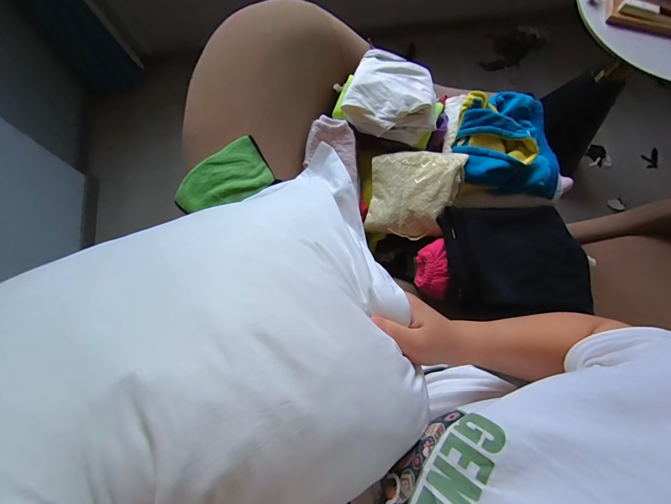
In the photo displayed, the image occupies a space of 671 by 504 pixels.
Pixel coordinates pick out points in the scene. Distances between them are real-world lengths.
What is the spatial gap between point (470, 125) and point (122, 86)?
1.562 metres

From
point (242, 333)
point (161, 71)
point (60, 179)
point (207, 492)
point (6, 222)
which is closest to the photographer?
point (207, 492)

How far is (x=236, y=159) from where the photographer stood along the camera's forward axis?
0.622 meters

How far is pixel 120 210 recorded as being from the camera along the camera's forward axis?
1.502 m

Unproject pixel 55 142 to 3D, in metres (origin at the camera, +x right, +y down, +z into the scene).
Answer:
(-1.119, -0.438, 1.290)

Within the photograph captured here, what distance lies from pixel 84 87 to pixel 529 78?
2.289 metres

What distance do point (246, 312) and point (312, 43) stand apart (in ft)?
2.612

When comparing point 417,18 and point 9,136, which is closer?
point 9,136

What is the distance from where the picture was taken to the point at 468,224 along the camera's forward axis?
0.731m

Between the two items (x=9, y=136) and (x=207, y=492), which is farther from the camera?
(x=9, y=136)

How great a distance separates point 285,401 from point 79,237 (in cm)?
152.8

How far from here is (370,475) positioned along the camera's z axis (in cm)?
23.1

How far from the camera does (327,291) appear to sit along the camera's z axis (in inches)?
10.70

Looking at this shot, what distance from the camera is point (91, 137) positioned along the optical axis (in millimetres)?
1417

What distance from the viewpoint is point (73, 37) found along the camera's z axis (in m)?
1.300

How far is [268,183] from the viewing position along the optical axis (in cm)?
66.3

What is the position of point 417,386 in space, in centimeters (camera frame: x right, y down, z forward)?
(7.3, 11.9, 28.5)

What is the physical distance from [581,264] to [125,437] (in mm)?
910

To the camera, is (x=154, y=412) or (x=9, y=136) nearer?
(x=154, y=412)

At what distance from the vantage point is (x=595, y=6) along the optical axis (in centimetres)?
93.5

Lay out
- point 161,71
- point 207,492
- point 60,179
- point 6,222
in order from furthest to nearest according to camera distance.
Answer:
point 161,71 > point 60,179 > point 6,222 > point 207,492

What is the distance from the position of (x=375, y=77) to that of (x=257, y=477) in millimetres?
827

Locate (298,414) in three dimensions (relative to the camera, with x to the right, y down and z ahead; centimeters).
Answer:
(-2.5, 10.7, 21.3)
